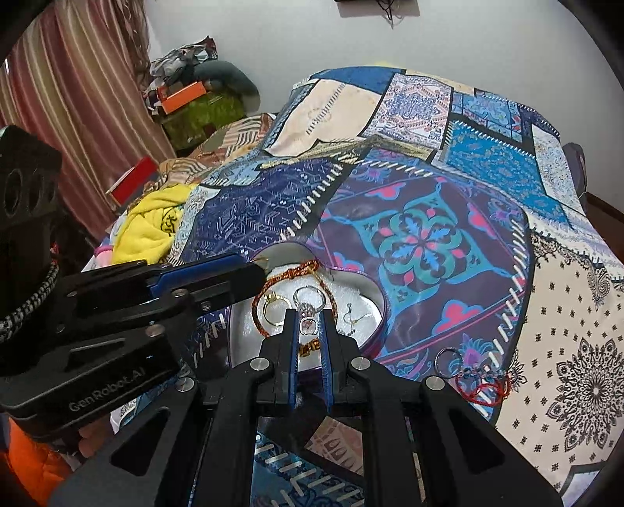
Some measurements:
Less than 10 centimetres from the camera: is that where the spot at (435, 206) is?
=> no
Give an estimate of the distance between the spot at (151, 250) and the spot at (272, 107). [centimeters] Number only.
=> 145.2
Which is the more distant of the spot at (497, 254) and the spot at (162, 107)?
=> spot at (162, 107)
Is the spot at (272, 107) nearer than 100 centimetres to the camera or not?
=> no
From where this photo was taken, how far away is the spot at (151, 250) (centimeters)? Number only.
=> 37.7
